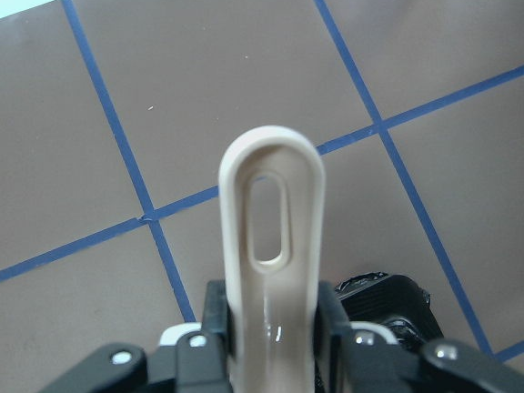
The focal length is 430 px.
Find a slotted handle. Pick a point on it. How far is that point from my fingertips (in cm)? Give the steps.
Where the fingertips would meet: pixel (270, 300), depth ≈ 15.9 cm
Slotted handle: pixel (272, 294), depth ≈ 14.6 cm
Forward = object depth - fingertip depth = 14.6 - 15.9 = -1.3 cm
Right of the fingertips ≈ 0.0 cm
Down from the fingertips ≈ -0.5 cm
Total distance = √(forward² + right² + down²) = √((-1.3)² + 0.0² + (-0.5)²) = 1.4 cm
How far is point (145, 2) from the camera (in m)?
0.43
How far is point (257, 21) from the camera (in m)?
0.43
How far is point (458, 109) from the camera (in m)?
0.42
